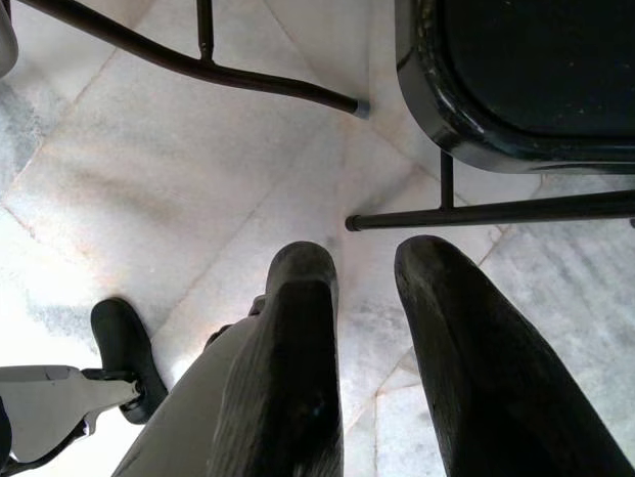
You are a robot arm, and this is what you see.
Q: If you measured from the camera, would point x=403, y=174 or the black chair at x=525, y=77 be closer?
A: the black chair at x=525, y=77
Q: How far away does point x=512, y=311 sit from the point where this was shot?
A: approx. 68 mm
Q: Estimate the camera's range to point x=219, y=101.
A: approx. 628 mm
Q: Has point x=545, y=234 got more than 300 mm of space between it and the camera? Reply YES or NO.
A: YES
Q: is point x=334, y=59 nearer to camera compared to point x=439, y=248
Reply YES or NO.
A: NO
